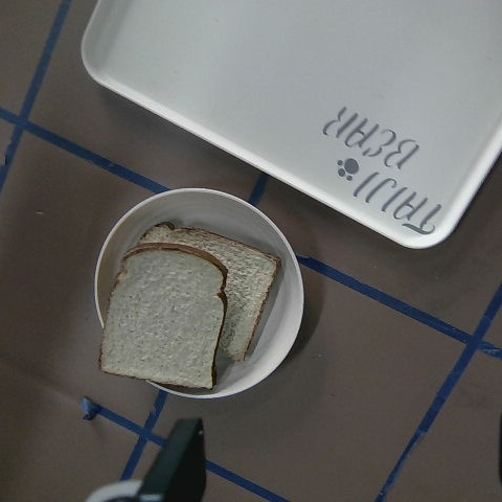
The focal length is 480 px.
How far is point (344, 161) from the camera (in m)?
0.440
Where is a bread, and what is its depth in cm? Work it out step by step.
Pixel: (167, 305)
Edges: (108, 305), (223, 322)
Span in pixels = √((223 − 108)² + (322 − 305)²) = 116 px
True span ≈ 10.2 cm
Distance = focal length × true span ÷ span in pixels = 480 × 10.2 ÷ 116 = 42.2 cm
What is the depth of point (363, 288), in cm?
45.6
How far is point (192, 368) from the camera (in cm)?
45.3
